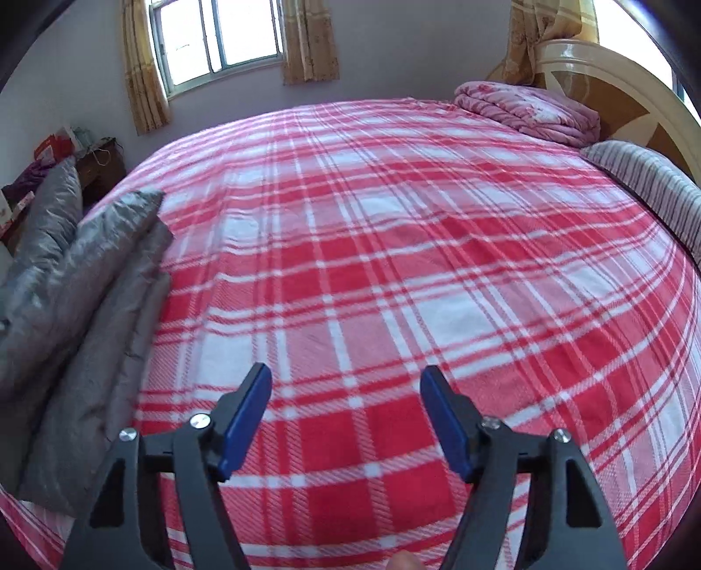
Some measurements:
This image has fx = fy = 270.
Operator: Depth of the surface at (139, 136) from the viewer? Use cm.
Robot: About 143.3 centimetres
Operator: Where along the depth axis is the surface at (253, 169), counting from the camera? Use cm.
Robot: About 42.7 centimetres
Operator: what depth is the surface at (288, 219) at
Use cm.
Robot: About 29.4 centimetres
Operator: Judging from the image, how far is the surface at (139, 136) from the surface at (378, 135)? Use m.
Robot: About 2.223 metres
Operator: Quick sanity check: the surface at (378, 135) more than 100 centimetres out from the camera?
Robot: No
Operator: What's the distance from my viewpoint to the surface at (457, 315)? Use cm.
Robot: About 18.3 centimetres
